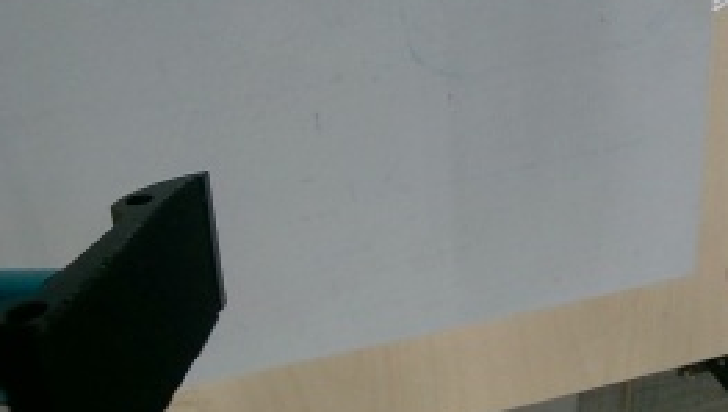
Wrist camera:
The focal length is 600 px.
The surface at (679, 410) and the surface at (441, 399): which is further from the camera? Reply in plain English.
My answer is the surface at (679, 410).

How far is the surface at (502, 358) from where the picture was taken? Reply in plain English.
The depth is 50.0 centimetres.

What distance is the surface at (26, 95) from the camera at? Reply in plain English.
It's about 35.8 centimetres away.

